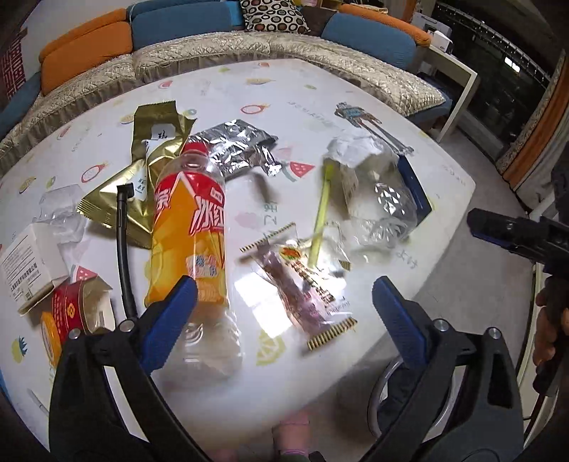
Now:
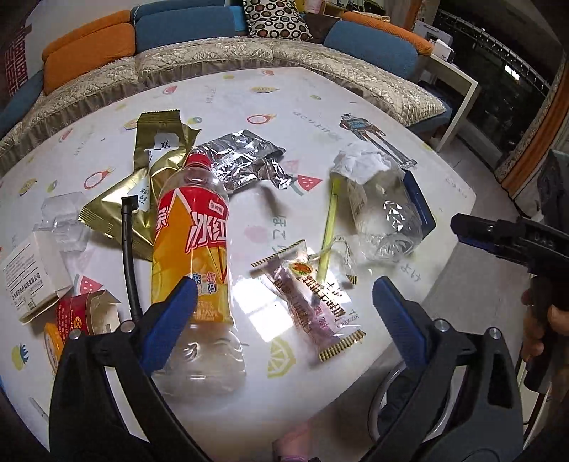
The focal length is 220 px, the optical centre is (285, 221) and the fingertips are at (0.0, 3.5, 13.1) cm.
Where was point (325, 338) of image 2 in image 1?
[315, 326]
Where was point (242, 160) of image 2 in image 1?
[234, 148]
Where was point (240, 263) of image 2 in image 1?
[232, 248]
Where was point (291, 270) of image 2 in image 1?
[280, 254]
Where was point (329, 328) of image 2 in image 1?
[320, 315]
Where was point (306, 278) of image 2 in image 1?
[294, 263]
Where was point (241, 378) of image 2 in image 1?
[236, 362]
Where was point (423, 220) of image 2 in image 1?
[418, 205]
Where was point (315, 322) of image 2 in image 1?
[305, 309]
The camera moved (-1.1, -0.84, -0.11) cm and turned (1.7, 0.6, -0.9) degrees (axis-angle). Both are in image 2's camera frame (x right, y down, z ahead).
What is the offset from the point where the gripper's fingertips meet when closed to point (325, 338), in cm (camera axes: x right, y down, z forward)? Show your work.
In image 1: (315, 326)
Lens distortion: too large to triangulate
Depth ≈ 14.7 cm
Right of the camera ≈ 3.0 cm
Down from the camera ≈ 8.8 cm
Offset = (right, down, depth) - fingertips = (3.0, 8.8, 14.7) - (0.0, 3.5, 13.1) = (3.0, 5.3, 1.6) cm
Would closing now pinch that exact spot? no
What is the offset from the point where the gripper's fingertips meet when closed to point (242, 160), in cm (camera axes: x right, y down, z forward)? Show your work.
In image 1: (234, 148)
Lens distortion: small
With the camera's turn undone = (234, 148) rotated by (-1.7, -0.6, 0.9) degrees = (233, 154)
Disparity in x = 233 - 242 = -9 px, too small to triangulate
Depth ≈ 25.0 cm
Right of the camera ≈ -5.1 cm
Down from the camera ≈ -7.3 cm
Offset = (right, down, depth) - fingertips = (-5.1, -7.3, 25.0) - (0.0, 3.5, 13.1) = (-5.1, -10.8, 11.9) cm
Would closing now pinch that exact spot? no
